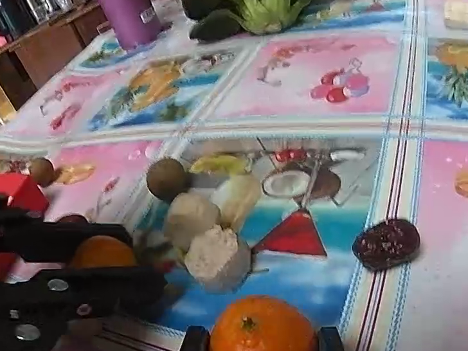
If you packed items into a bag while scanning the picture left to right, would the dried date go in after the tangerine located at (264,350)?
yes
If a sideways scanning beam hits the dried date after the tangerine located at (264,350), is it travelling toward the right or left?
right
